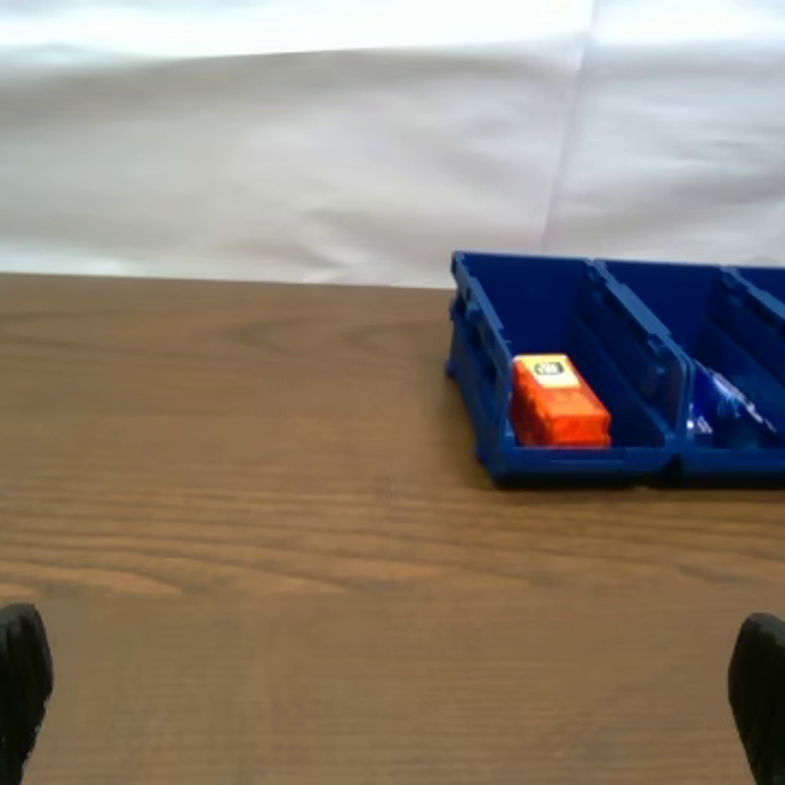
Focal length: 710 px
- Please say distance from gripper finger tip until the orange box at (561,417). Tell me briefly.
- 30.8 centimeters in a straight line.
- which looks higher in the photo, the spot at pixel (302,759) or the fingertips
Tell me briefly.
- The fingertips are higher in the photo.
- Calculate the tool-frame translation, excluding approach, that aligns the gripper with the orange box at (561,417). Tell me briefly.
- Shift 8.4 centimeters right and 11.0 centimeters down.
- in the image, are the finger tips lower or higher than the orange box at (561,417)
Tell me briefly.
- The finger tips are lower in the image.
